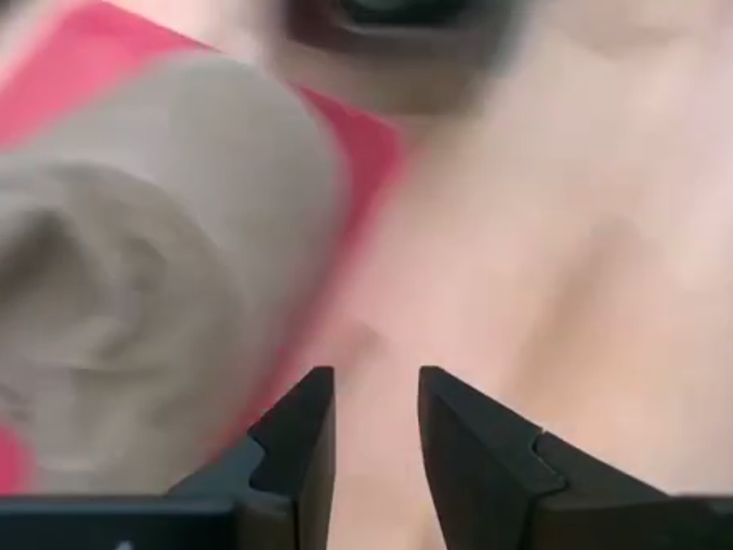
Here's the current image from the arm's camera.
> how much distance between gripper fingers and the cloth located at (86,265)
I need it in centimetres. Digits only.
14.2
